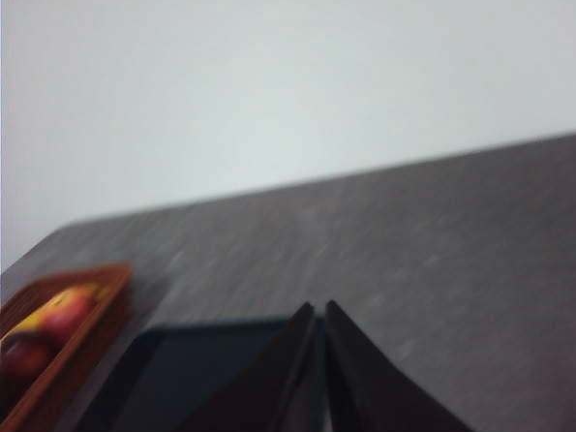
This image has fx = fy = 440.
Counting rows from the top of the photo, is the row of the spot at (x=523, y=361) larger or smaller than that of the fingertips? larger
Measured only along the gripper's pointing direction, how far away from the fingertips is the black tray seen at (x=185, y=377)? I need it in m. 0.272
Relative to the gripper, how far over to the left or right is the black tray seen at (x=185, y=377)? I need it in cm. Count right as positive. -14.3
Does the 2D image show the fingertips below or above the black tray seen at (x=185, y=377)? above
